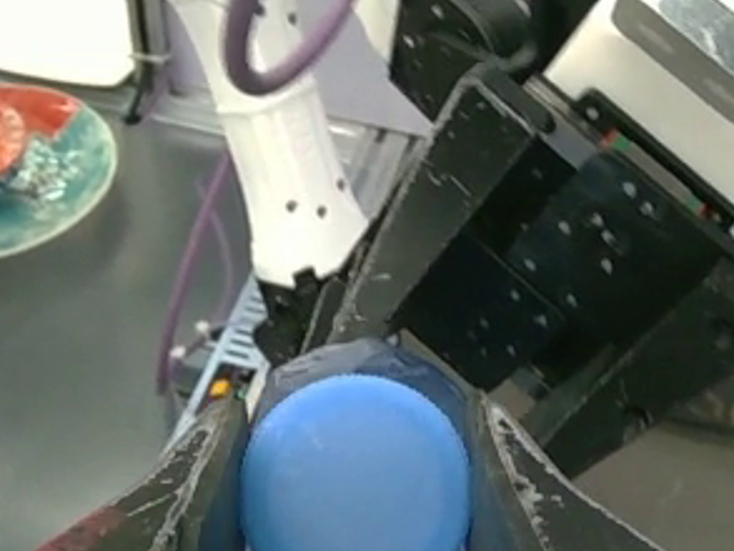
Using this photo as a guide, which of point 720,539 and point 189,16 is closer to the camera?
point 189,16

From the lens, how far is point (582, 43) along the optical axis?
23.9 centimetres

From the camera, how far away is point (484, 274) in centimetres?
27.1

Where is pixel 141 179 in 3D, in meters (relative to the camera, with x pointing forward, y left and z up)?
(0.869, 0.198, 0.084)

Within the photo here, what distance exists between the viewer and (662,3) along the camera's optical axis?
0.633 feet

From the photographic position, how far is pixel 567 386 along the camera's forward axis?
259 millimetres

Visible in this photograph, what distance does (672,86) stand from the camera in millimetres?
225

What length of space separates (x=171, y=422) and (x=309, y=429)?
0.59 metres

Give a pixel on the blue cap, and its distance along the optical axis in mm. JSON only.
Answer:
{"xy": [354, 479], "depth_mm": 127}

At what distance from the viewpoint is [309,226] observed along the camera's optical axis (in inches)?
22.84

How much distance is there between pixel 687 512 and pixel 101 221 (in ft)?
1.70

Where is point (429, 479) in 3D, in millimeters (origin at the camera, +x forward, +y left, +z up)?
(128, -8, -27)

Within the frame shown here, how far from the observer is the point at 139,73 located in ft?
3.05

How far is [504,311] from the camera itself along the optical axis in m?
0.28

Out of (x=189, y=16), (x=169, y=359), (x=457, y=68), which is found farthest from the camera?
(x=169, y=359)

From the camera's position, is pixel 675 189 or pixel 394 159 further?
pixel 394 159

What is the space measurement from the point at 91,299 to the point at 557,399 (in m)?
0.58

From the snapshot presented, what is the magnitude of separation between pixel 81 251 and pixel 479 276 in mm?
596
